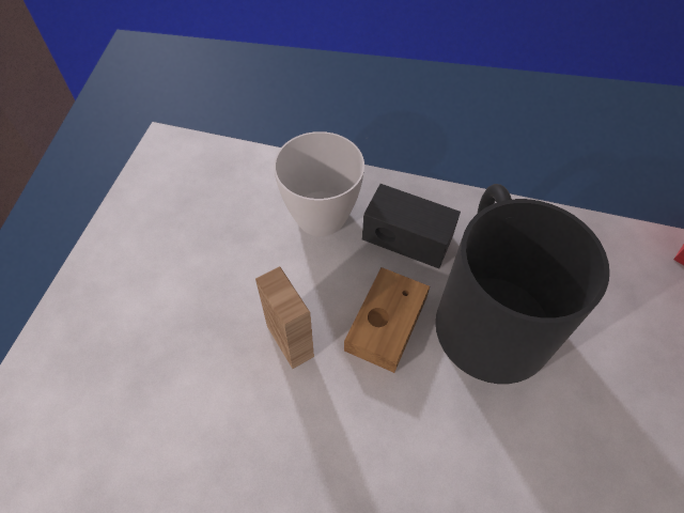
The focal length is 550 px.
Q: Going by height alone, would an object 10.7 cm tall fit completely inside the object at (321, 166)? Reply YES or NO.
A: NO
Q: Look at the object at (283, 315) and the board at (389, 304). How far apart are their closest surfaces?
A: ~2.1 cm
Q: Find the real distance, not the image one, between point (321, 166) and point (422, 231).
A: ~10.0 cm
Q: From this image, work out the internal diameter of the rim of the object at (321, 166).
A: ~6.3 cm
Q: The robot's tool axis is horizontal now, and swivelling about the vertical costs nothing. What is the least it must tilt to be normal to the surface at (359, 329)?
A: ~90°
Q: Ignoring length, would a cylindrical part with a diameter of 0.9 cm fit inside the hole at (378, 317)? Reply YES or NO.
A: YES
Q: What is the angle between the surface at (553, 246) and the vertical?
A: ~0°
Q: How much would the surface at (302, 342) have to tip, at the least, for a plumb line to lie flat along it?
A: ~0°
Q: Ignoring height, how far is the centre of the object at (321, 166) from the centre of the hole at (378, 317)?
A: ~10.9 cm
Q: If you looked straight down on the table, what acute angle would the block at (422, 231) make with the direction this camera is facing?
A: ~67°
